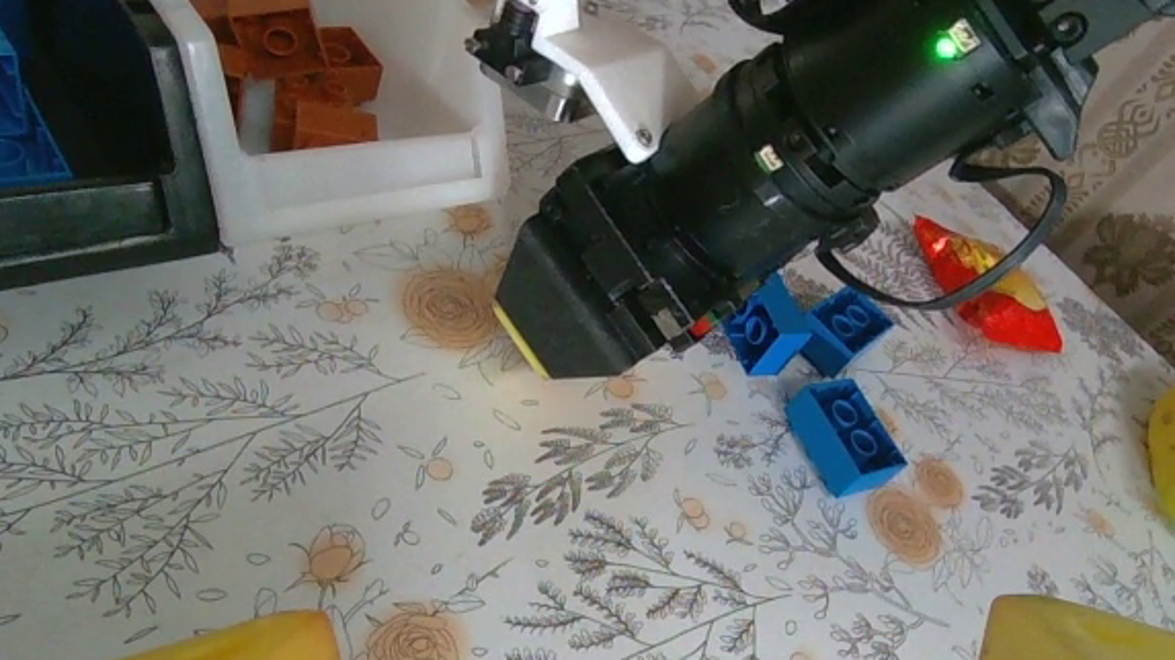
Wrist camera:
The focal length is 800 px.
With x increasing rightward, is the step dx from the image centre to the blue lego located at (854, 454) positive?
yes

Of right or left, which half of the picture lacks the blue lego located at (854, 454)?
left

